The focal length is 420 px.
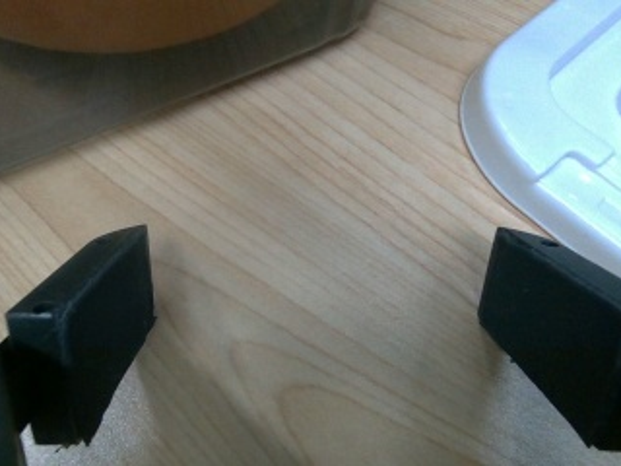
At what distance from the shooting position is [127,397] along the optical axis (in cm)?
9.0

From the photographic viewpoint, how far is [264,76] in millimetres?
138

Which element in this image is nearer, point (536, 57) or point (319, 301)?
point (319, 301)

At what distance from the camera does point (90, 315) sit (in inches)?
2.43

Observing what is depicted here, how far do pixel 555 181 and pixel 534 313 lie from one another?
49 millimetres

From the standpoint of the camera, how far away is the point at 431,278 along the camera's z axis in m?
0.108

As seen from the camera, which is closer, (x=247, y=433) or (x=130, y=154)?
(x=247, y=433)

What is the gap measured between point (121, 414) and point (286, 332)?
0.040 metres

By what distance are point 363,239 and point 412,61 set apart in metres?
0.071

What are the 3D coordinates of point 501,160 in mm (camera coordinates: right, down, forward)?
(51, -20, 119)

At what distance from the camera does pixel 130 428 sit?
0.087 meters

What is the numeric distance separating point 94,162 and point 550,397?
0.122 metres

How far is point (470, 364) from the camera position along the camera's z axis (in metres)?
0.099

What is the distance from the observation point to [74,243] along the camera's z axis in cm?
10.6

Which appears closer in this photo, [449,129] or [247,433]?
[247,433]

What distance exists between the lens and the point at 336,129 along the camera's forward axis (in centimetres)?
12.9

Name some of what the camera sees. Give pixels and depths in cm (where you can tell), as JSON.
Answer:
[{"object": "white lid", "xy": [583, 146], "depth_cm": 11.7}, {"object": "container wall", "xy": [57, 88]}]

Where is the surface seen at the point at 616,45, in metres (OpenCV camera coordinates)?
(0.096, -0.059, 0.141)
